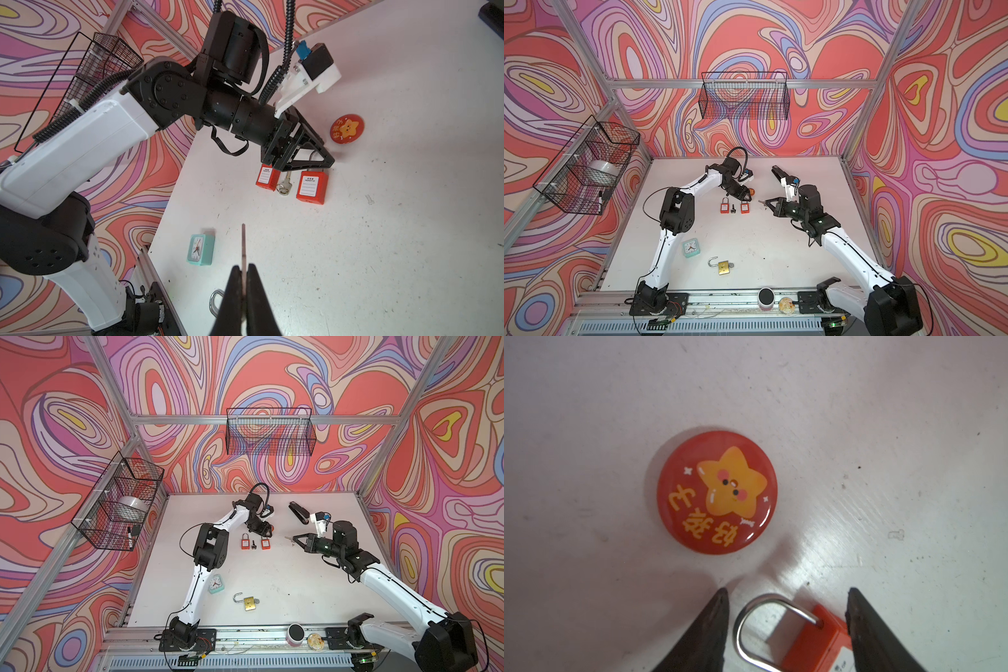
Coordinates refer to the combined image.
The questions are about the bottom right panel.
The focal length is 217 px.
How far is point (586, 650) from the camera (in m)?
0.082
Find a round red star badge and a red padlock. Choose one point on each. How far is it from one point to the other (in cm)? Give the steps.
Round red star badge: at (717, 492), depth ≈ 9.1 cm
Red padlock: at (814, 647), depth ≈ 10.7 cm
Difference across the image ≈ 8.4 cm
Depth difference = 10.7 - 9.1 = 1.6 cm
Total distance = sqrt(difference across the image^2 + depth difference^2) = sqrt(8.4^2 + 1.6^2) = 8.6 cm
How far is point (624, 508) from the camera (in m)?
0.084
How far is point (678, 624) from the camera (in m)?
0.094
